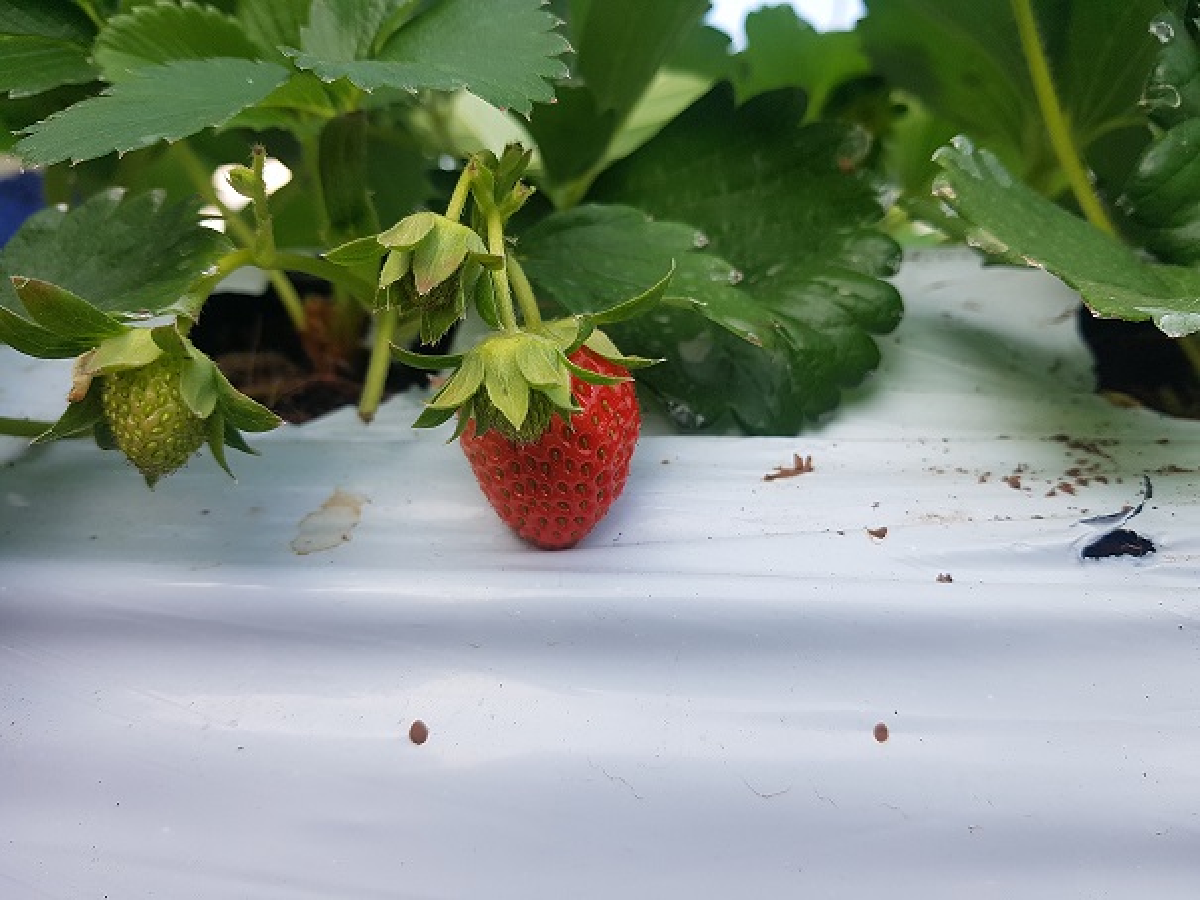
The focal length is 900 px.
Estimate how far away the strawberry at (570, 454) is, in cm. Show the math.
Endpoints: (481, 491), (636, 391)
Real size ≈ 3.7 cm
Size in the image = √((636 - 481)² + (491 - 391)²) = 184 px
Distance = focal length × real size / size in the image = 900 × 3.7 / 184 = 18.1 cm
